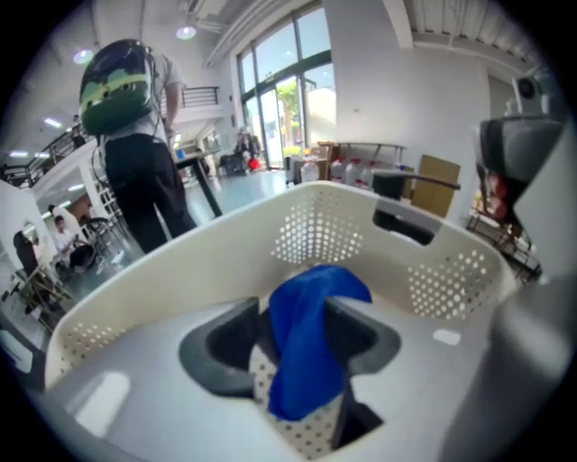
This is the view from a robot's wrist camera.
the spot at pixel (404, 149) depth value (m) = 1.46
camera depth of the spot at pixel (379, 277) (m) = 0.16
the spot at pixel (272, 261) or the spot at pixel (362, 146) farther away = spot at pixel (362, 146)
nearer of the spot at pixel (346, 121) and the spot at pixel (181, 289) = spot at pixel (181, 289)
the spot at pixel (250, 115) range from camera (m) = 3.40
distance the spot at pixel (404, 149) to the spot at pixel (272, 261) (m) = 2.51
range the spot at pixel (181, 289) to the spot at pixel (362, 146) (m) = 2.40
